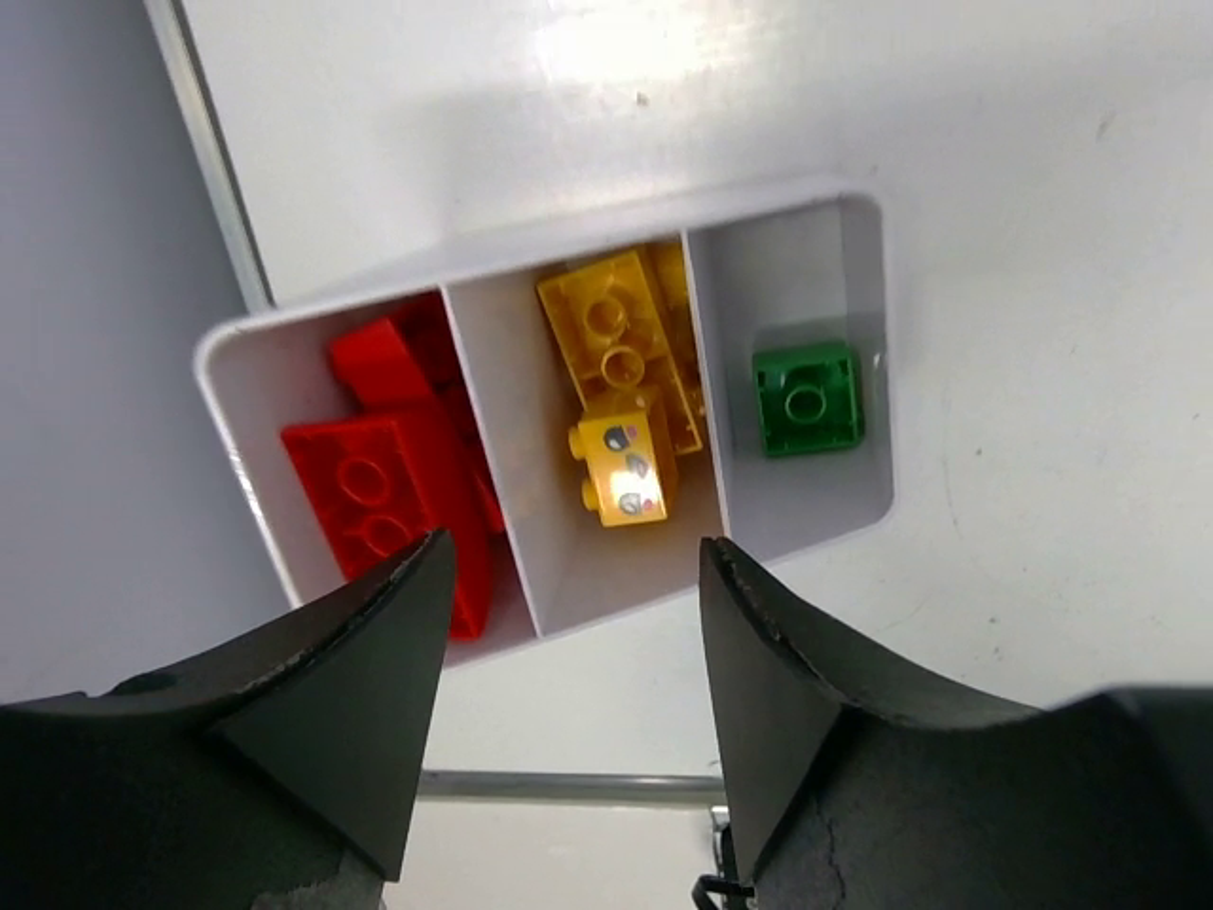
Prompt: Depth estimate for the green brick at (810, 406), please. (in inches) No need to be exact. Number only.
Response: 10

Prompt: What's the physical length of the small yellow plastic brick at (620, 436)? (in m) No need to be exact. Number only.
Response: 0.04

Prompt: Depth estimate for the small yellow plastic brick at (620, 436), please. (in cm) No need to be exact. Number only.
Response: 20

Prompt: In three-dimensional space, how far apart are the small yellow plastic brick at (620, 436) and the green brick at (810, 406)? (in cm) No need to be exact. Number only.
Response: 8

